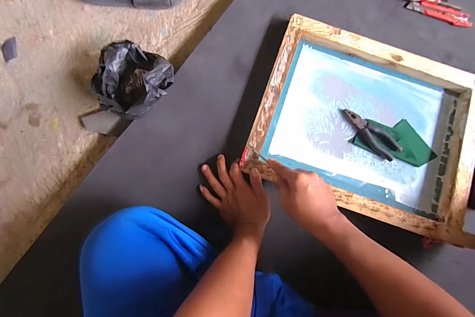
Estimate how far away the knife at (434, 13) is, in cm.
63.4
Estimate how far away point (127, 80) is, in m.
0.503
